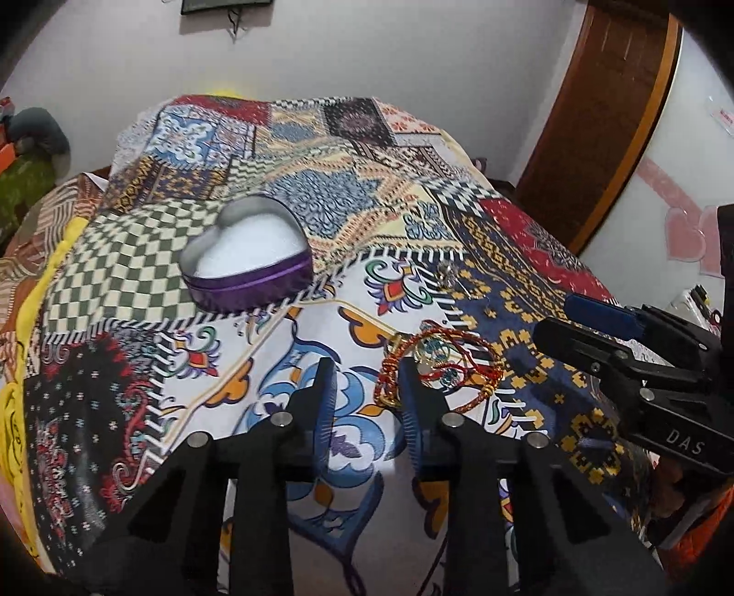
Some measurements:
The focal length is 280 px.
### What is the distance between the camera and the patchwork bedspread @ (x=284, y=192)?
Approximately 27.1 centimeters

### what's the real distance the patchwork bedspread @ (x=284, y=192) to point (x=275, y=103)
Approximately 57.3 centimeters

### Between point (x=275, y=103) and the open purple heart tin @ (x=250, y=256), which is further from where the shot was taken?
Point (x=275, y=103)

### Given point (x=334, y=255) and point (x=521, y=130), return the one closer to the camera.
Point (x=334, y=255)

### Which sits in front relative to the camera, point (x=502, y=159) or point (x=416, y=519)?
Point (x=416, y=519)

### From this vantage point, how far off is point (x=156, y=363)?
Approximately 14.6 centimeters

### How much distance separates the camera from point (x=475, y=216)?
Approximately 30.2 centimeters

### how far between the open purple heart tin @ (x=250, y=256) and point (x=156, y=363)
Approximately 10.3 centimeters

